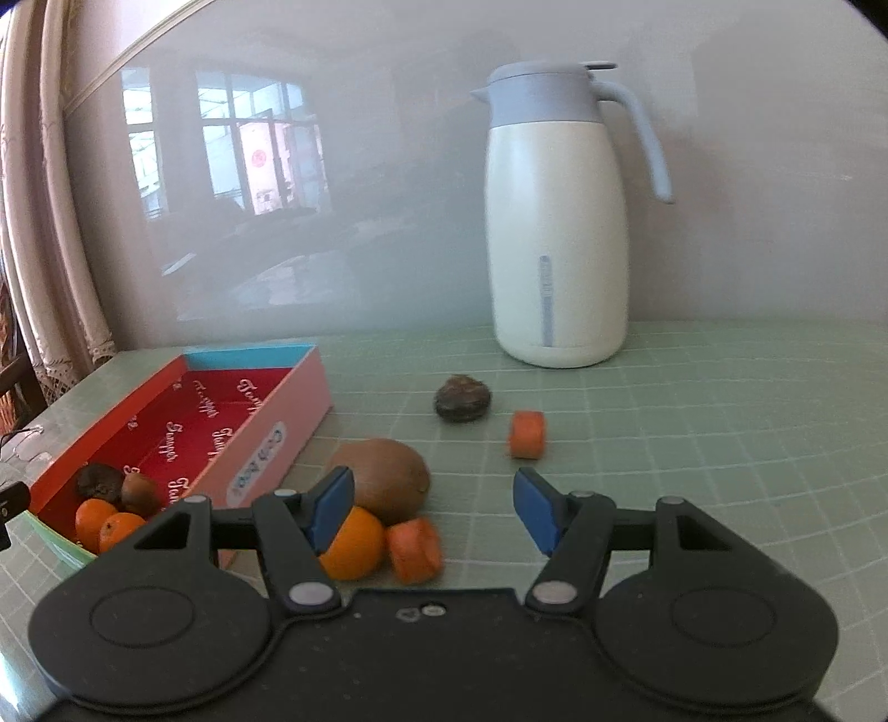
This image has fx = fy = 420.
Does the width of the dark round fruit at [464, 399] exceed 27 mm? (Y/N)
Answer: Y.
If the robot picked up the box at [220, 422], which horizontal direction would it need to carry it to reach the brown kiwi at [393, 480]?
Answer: Right.
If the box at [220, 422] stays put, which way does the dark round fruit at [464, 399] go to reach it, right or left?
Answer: Left.
